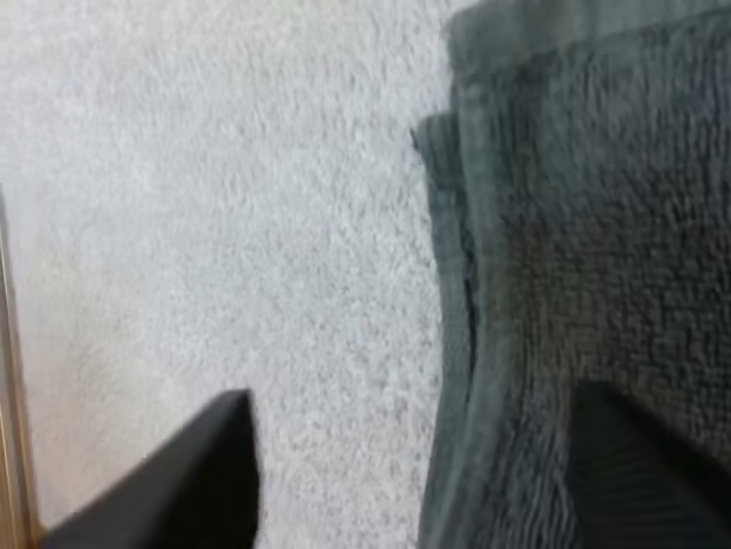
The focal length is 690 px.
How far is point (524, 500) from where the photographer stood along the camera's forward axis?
0.180 m

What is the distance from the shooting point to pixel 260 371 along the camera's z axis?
264 millimetres

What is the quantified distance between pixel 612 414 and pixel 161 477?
0.064 meters

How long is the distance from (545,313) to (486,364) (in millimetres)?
24

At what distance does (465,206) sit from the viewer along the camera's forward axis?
0.178 metres

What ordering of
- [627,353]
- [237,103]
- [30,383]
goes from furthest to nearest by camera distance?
[30,383] > [237,103] > [627,353]

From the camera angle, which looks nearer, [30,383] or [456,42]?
[456,42]

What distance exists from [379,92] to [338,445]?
117 millimetres

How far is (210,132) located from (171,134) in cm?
2.9

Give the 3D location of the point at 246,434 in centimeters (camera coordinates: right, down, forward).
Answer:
(-2.1, 2.4, 11.3)

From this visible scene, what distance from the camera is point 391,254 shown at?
20.3 centimetres

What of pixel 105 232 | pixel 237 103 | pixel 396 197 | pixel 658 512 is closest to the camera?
pixel 658 512

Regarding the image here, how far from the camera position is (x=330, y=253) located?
22.3 cm

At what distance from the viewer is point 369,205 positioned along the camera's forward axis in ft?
0.678

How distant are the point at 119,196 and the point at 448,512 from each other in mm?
218

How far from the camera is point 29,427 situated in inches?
19.37

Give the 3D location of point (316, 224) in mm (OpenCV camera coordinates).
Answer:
(-18, -20, 226)

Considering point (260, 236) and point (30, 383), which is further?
point (30, 383)

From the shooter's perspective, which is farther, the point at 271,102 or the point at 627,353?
the point at 271,102

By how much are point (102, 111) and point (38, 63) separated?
0.080 metres

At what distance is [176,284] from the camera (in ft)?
0.987

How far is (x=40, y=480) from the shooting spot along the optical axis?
49.4 cm

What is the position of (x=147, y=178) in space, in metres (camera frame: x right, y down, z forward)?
(-0.098, -0.046, 0.304)
